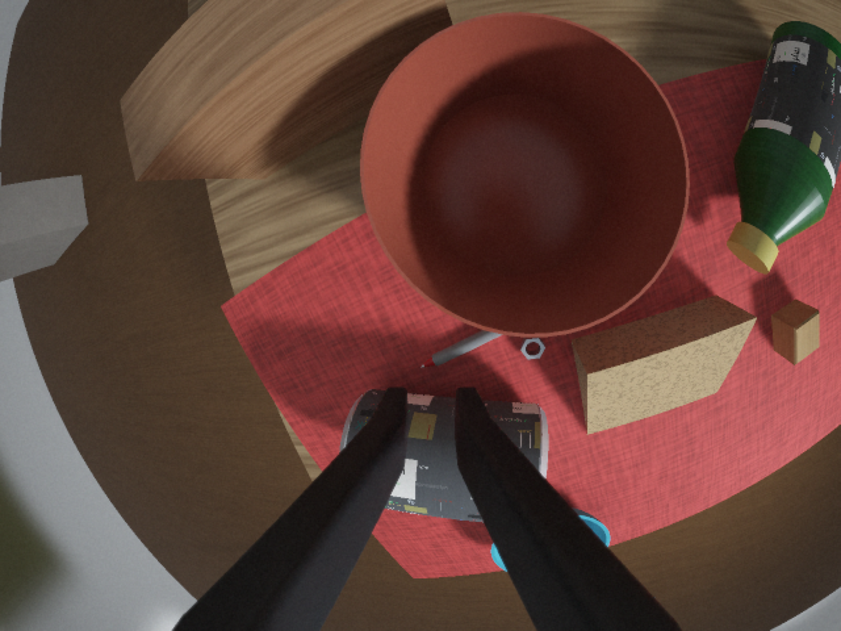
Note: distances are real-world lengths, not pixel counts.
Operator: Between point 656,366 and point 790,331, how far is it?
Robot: 12.1 centimetres.
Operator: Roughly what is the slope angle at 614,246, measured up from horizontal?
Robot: 88°.
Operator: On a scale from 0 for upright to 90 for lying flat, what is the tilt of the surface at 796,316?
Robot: 1°.
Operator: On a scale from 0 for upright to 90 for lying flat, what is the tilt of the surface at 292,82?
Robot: 0°.
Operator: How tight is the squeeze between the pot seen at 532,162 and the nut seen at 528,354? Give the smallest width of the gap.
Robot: 3.5 centimetres.
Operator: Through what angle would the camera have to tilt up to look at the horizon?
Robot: 68°.
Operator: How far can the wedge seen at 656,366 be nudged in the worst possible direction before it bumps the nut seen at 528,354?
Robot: 1.7 centimetres.
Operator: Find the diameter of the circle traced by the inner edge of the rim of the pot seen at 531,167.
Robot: 10.7 centimetres.
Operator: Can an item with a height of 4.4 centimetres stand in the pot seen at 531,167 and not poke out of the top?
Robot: Yes.
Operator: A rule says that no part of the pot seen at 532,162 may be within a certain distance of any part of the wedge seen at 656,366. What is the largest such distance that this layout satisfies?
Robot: 4.2 centimetres.
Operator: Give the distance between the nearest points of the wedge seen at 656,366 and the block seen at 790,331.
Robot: 5.2 centimetres.
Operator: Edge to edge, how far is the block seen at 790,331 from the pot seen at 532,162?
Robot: 15.2 centimetres.
